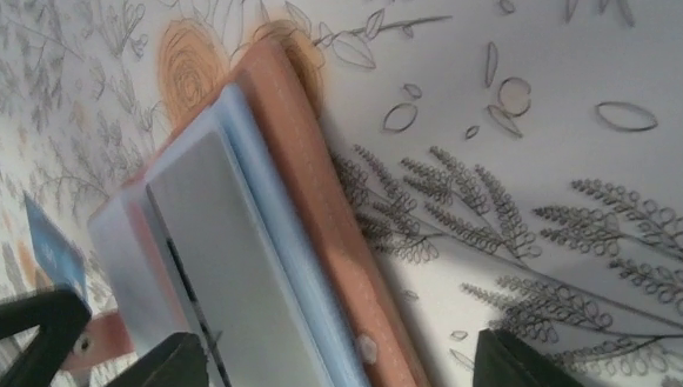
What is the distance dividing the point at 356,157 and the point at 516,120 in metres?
0.04

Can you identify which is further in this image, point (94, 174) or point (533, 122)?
point (94, 174)

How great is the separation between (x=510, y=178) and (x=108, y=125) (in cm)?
16.2

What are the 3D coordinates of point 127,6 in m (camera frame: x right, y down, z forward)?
(-0.069, -0.060, 0.159)

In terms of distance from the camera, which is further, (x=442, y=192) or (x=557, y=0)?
(x=442, y=192)

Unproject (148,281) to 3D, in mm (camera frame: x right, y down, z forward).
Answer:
(-69, 31, 180)

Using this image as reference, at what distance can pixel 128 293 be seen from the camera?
0.20m

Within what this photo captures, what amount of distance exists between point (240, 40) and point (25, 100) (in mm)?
195

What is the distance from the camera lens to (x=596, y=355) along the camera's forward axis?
0.273 feet

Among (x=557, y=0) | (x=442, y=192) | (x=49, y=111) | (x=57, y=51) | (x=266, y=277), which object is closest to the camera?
(x=557, y=0)

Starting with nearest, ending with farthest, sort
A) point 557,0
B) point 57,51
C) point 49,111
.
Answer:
point 557,0 → point 57,51 → point 49,111

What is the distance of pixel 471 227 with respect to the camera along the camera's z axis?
93 mm

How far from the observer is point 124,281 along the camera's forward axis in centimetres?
19.9

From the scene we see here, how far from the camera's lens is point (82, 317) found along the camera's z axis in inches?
7.82

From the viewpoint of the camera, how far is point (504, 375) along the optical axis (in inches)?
3.24

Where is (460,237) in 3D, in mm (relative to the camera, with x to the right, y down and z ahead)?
(22, 8, 95)

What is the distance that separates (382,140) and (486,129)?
2.3cm

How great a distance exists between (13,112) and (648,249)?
314 millimetres

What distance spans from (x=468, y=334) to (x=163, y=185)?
3.83 inches

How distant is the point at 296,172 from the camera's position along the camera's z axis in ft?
0.37

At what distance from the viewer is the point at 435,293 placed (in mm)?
103

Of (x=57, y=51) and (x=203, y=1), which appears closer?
(x=203, y=1)

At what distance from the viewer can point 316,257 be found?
0.11 m
